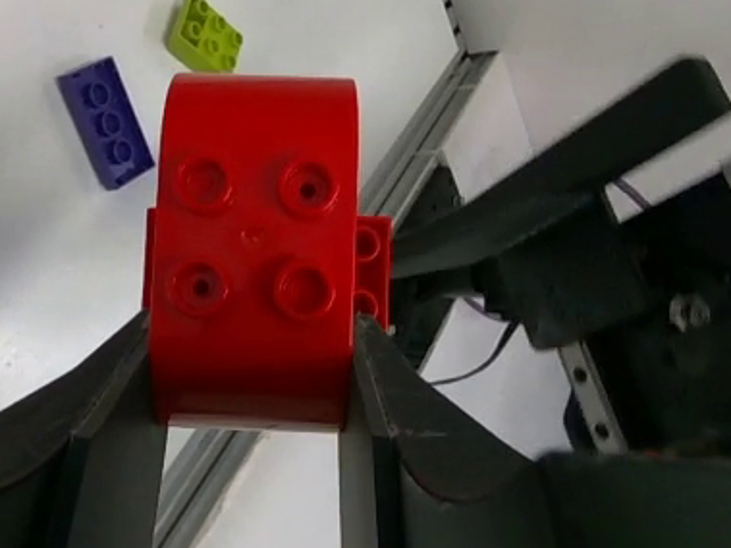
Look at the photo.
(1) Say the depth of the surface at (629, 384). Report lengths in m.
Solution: 0.266 m.
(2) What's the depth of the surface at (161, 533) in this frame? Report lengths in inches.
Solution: 17.0 in.
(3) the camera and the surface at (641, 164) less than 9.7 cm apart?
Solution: No.
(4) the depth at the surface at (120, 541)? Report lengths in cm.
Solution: 9.9 cm.
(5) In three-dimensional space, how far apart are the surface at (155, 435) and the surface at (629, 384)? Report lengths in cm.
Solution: 18.8 cm.
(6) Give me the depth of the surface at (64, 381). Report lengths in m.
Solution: 0.101 m.
